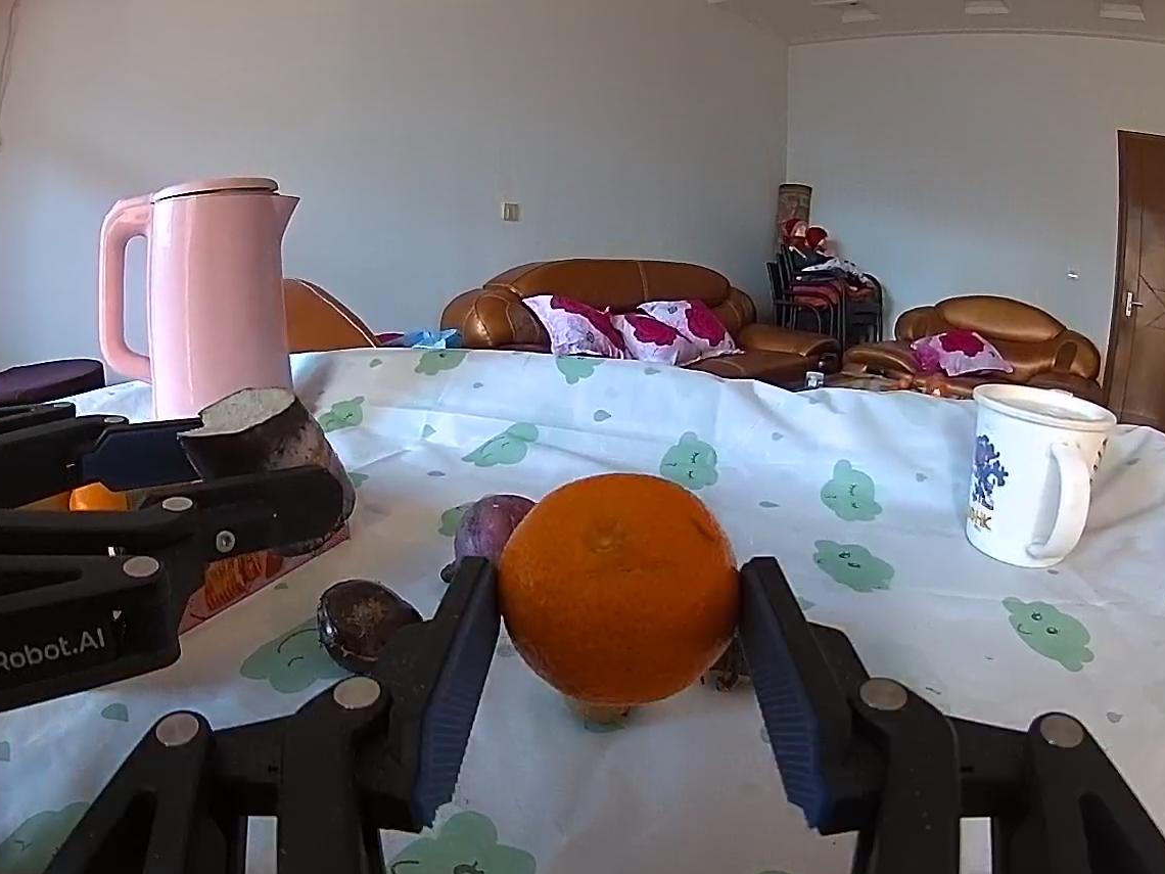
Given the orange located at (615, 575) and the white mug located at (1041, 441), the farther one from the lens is the white mug.
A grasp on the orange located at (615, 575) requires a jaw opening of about 4.2cm.
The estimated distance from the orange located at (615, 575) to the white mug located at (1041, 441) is 30.6cm.
